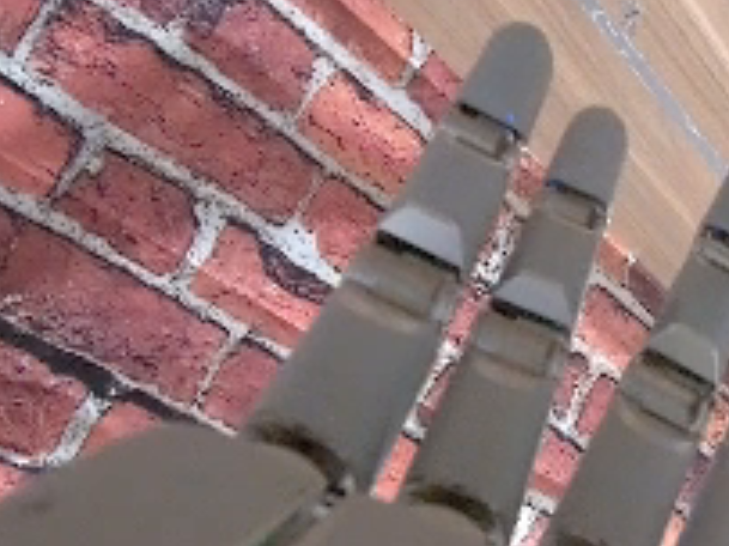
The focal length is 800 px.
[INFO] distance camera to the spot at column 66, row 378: 62 centimetres
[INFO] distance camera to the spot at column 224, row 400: 64 centimetres
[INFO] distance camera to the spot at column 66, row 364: 62 centimetres
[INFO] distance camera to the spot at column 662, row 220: 63 centimetres
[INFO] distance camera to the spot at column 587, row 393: 74 centimetres
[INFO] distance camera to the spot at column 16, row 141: 65 centimetres
